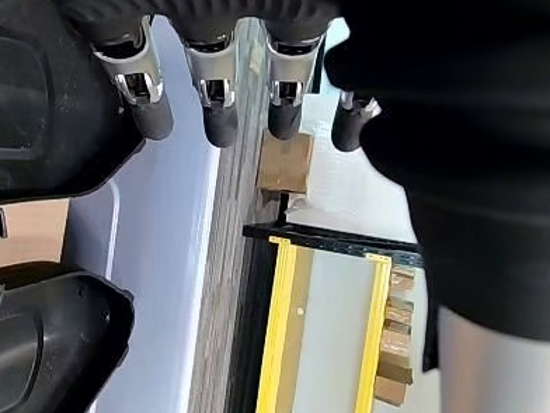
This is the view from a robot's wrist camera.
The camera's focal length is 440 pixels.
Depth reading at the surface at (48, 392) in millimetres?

327 millimeters

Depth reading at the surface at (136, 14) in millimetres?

95 millimeters

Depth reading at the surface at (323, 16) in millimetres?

105 millimeters

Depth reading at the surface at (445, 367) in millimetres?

67 millimeters

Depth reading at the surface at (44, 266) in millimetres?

309 millimeters

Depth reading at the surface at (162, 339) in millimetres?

390 millimeters

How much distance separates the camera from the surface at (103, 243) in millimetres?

398 millimeters

